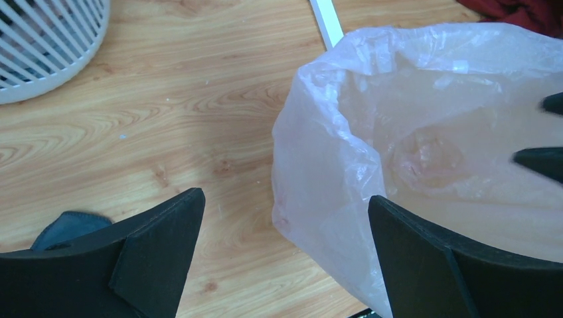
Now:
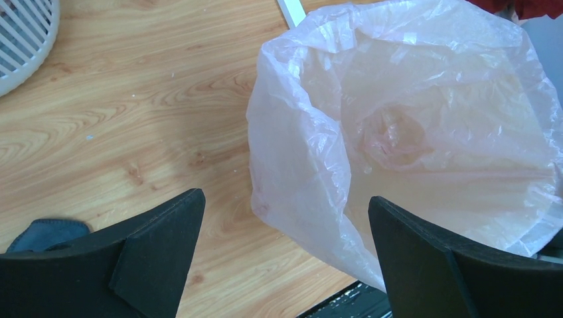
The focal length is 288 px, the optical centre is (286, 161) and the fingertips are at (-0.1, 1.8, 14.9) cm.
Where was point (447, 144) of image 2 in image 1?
[487, 170]
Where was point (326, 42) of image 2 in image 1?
[362, 65]
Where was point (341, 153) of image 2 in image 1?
[378, 183]
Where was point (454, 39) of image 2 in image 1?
[508, 66]
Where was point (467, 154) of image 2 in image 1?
[509, 184]
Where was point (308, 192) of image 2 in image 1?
[338, 220]
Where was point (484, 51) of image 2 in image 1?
[543, 76]
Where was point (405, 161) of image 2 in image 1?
[436, 185]
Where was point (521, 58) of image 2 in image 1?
out of view
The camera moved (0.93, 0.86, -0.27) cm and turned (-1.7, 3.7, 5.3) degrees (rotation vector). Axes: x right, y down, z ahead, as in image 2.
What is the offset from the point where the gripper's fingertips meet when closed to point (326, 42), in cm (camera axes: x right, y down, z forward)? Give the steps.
Match in image 1: (362, 65)
Lens distortion: small
Corrected for the turn = (362, 65) rotated by (1.7, -3.7, -5.3) degrees = (334, 51)
Shift in y = 51 - 42 = 9 px, too small to triangulate
Depth ≈ 21.0 cm
Right of the camera = (x - centre x) * depth / focal length = (326 - 286) * 21.0 / 288 = 2.9 cm
Down from the camera = (y - centre y) * depth / focal length = (42 - 161) * 21.0 / 288 = -8.7 cm
Offset = (right, down, depth) - fingertips = (2.9, -8.7, 21.0) - (-0.1, 1.8, 14.9) = (3.0, -10.5, 6.1) cm
Would the fingertips close on that exact spot? no
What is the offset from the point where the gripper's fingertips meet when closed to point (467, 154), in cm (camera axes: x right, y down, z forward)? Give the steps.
Match in image 1: (509, 184)
Lens distortion: too large to triangulate
Depth ≈ 29.3 cm
Right of the camera ≈ 18.6 cm
Down from the camera ≈ -0.7 cm
Offset = (right, down, depth) - fingertips = (18.6, -0.7, 29.3) - (-0.1, 1.8, 14.9) = (18.7, -2.5, 14.4) cm
Would the fingertips close on that exact spot? no
